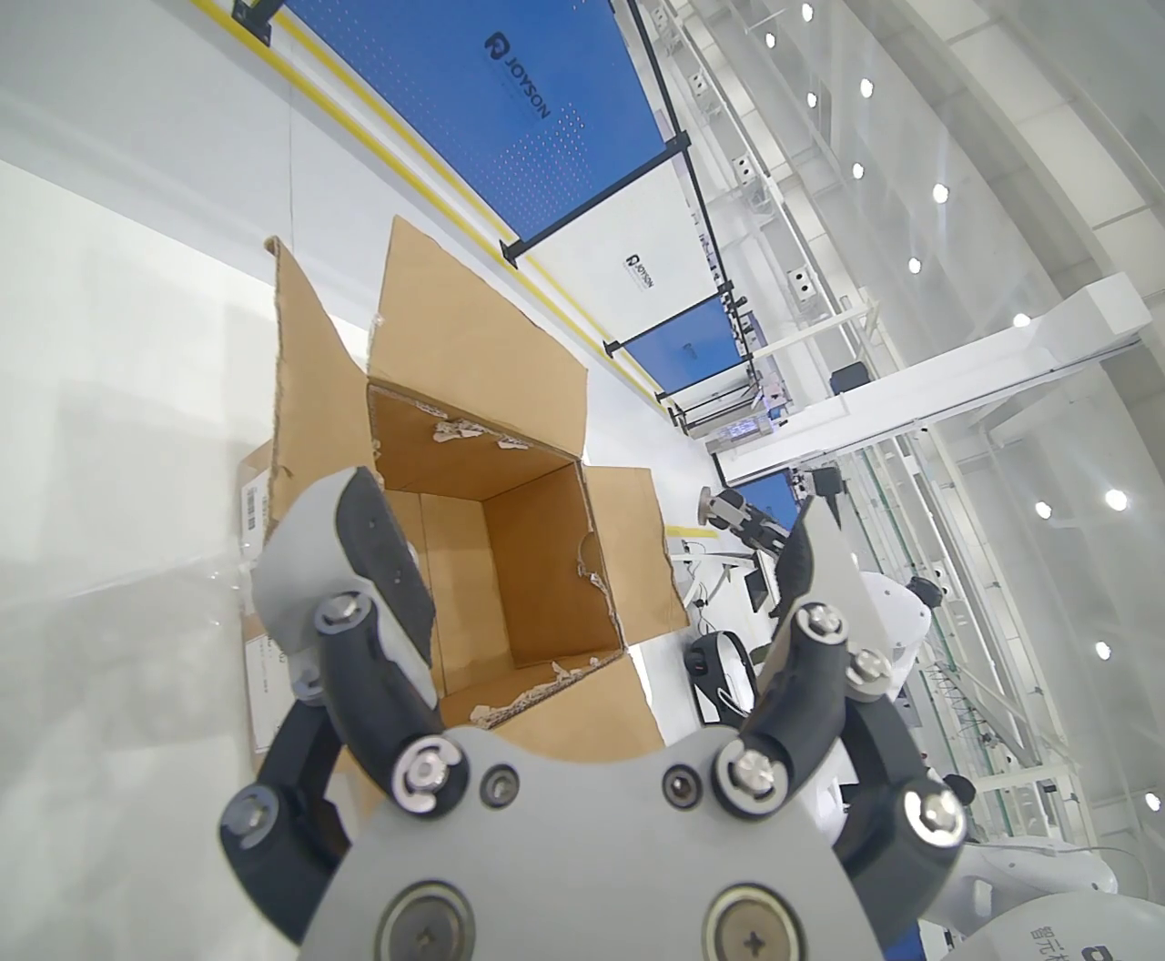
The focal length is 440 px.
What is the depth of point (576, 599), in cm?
52.2
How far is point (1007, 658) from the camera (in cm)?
599.3
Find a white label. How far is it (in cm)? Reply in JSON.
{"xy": [252, 499], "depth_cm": 34.2}
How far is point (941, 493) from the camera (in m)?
6.53
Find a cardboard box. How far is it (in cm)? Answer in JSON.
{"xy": [543, 555], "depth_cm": 55.2}
